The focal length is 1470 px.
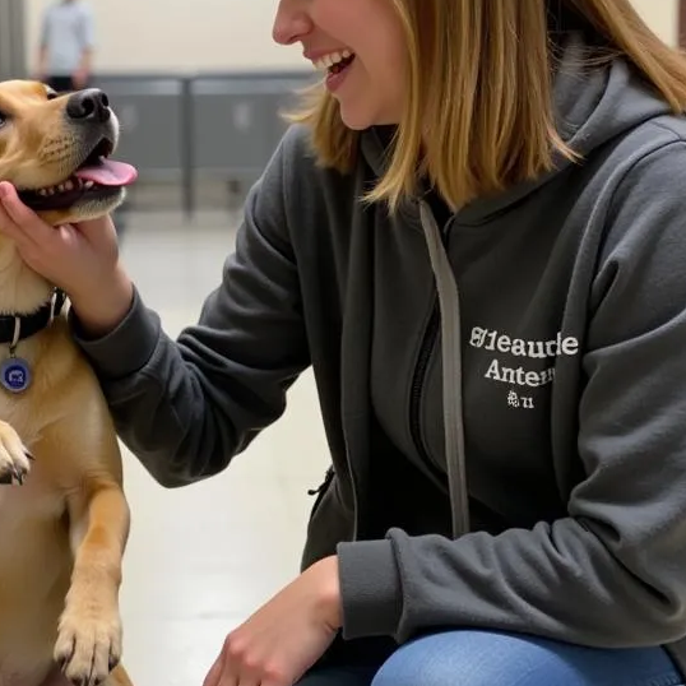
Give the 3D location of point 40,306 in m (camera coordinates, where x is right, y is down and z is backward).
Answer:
(-0.33, -0.04, -1.59)

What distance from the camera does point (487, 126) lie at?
1.34 m

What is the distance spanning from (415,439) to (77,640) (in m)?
0.39

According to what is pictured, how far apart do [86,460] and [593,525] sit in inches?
22.6

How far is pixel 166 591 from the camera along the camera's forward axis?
2719mm

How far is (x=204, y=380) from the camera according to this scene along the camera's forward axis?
5.43 ft

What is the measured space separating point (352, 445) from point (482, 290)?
0.24 meters

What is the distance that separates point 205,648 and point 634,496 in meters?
1.32

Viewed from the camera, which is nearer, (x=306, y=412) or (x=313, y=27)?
(x=313, y=27)

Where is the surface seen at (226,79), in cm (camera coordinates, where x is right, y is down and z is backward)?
(-85, -191, -1063)

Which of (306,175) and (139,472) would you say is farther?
(139,472)

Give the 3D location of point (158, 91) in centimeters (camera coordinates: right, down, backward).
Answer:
(-133, -181, -1054)

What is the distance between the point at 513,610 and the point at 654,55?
538 mm

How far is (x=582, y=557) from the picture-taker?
1262mm

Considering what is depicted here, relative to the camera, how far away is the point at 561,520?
4.23ft

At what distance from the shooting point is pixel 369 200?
1.42 meters

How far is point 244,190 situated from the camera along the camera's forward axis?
1125 centimetres

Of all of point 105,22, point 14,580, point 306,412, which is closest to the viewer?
point 14,580

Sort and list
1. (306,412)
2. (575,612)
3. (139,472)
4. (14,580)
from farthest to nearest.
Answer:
(306,412), (139,472), (14,580), (575,612)

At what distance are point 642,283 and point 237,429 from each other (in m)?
0.58

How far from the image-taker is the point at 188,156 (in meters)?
10.5

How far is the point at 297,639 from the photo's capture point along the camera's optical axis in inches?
50.2

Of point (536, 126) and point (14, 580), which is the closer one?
point (536, 126)
